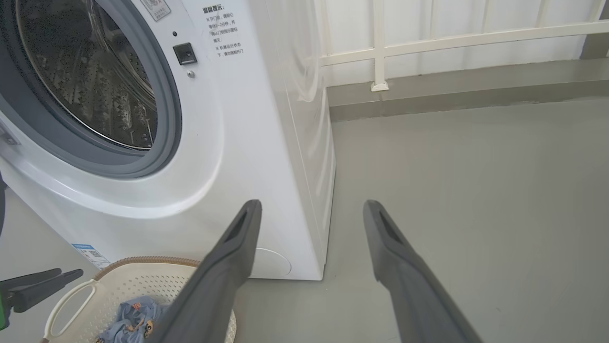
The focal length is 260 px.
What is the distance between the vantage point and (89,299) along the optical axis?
0.438m

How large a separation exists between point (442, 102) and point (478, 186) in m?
0.423

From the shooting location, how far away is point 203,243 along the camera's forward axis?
1.506 feet

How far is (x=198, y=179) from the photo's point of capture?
0.380 m

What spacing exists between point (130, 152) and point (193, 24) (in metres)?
0.285

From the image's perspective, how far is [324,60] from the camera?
0.973 m

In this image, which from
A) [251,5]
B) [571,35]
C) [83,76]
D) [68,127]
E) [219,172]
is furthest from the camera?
[571,35]

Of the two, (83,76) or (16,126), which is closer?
(16,126)

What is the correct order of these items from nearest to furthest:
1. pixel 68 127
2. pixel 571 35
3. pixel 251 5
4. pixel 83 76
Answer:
pixel 251 5, pixel 68 127, pixel 83 76, pixel 571 35

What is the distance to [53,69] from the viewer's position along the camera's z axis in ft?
1.426

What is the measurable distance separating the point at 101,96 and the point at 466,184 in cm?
86.5

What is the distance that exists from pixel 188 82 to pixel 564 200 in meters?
0.745

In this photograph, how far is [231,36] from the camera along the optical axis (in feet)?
0.770

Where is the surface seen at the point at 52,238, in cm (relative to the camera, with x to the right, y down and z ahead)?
(-81.0, 21.6, 79.4)

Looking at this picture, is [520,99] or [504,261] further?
[520,99]

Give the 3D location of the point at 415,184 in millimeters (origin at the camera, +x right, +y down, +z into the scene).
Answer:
(284, 34, 666)

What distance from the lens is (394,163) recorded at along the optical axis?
0.753 metres

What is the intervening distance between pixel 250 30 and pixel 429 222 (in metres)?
0.521

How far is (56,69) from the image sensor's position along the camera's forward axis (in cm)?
44.5

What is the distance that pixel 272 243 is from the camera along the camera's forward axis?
1.401 ft

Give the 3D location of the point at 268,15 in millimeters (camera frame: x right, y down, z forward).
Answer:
(-37, -159, 257)

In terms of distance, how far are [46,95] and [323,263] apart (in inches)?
22.02

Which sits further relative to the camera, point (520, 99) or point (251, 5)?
point (520, 99)
